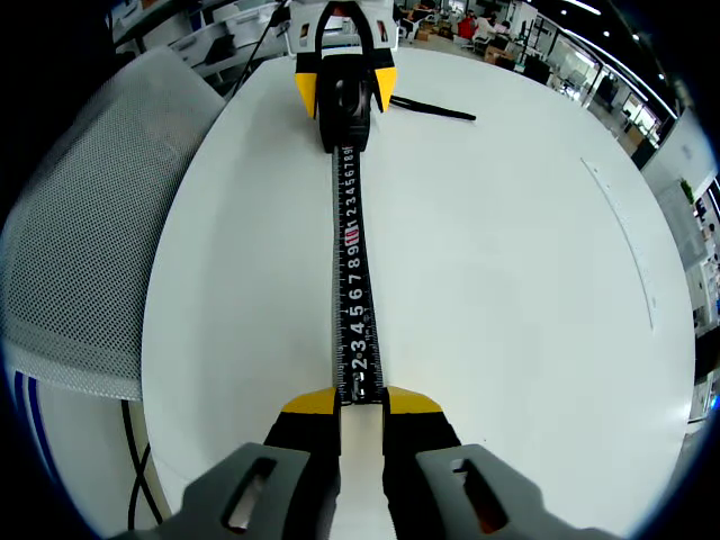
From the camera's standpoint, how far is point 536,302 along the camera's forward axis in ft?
0.47

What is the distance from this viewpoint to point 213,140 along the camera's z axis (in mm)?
219

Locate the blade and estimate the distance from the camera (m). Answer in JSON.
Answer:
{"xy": [352, 271], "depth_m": 0.145}

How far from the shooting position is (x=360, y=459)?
0.11m

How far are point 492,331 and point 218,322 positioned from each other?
18.1cm

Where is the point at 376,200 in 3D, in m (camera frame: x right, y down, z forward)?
(0.010, -0.058, 0.172)

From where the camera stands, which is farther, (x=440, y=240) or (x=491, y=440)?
(x=440, y=240)

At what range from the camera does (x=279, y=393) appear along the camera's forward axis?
122 millimetres

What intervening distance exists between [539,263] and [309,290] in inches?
6.94

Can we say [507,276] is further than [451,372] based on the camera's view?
Yes

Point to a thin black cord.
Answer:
(431, 109)

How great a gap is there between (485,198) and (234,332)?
0.713ft

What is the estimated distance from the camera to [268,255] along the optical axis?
0.15 m

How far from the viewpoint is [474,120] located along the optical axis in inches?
8.91

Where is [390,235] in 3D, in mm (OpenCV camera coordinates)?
(19, -29, 160)

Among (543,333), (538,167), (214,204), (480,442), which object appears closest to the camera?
(480,442)

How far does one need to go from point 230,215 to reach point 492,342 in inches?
8.54

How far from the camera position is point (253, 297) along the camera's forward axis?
5.67 inches

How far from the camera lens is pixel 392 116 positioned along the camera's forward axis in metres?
0.22
